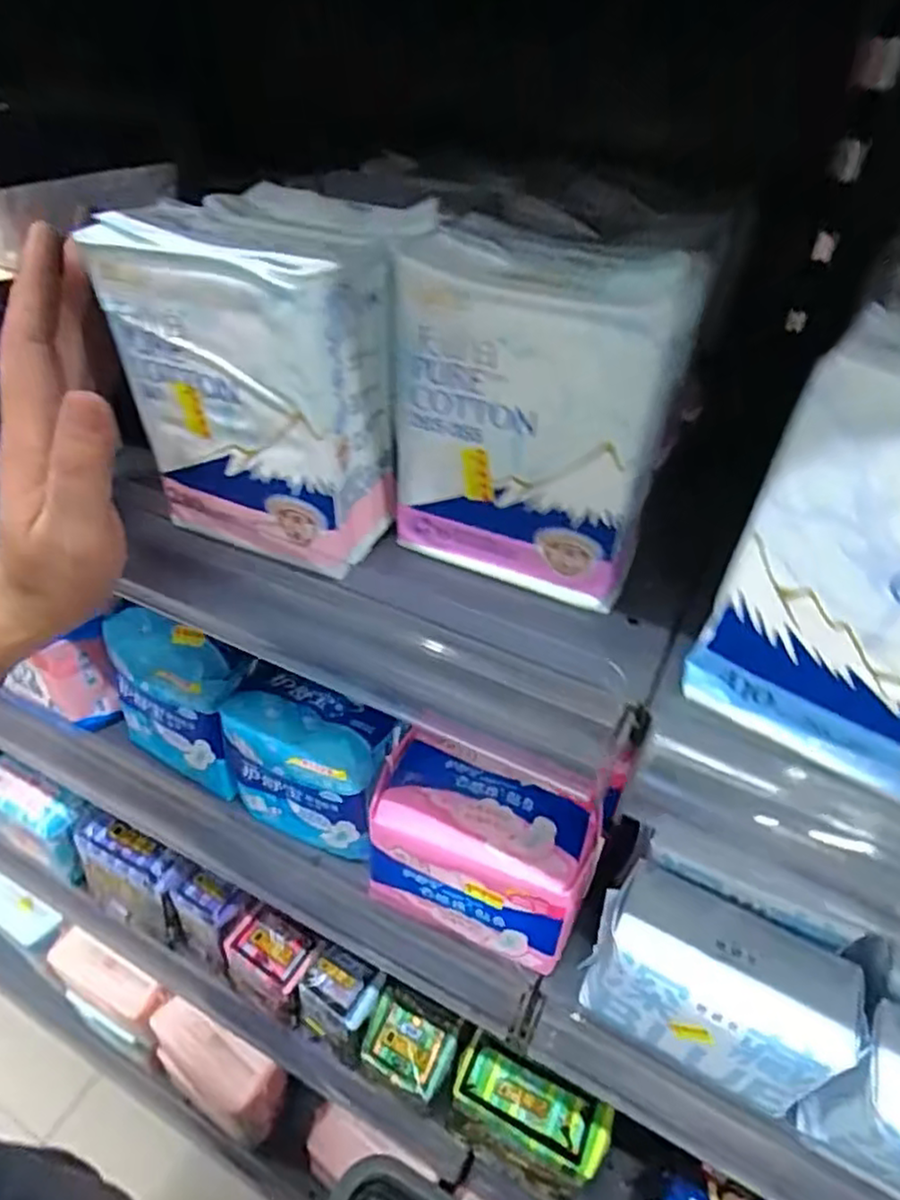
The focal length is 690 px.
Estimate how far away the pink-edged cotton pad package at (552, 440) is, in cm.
27.0
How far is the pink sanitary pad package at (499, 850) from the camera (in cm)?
40.4
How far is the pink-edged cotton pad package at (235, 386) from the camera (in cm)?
26.7
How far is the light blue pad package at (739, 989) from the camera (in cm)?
35.3
